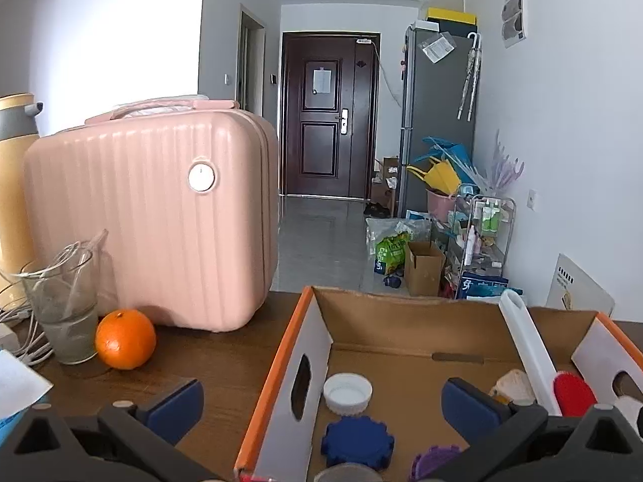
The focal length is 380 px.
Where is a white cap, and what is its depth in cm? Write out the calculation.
Pixel: (348, 392)
Endpoints: (322, 394), (372, 394)
Apparent size = 372 - 322 = 50 px
Real size ≈ 4.2 cm
Distance = focal length * real size / apparent size = 380 * 4.2 / 50 = 31.9 cm
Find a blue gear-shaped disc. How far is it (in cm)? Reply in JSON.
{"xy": [356, 443], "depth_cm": 25.5}
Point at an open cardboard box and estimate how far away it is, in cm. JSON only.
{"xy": [421, 335], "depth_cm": 37.4}
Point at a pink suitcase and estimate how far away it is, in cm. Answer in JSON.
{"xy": [150, 225], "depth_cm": 34.2}
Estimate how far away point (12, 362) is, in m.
0.230
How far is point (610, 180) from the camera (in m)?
0.922
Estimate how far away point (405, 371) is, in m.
0.359
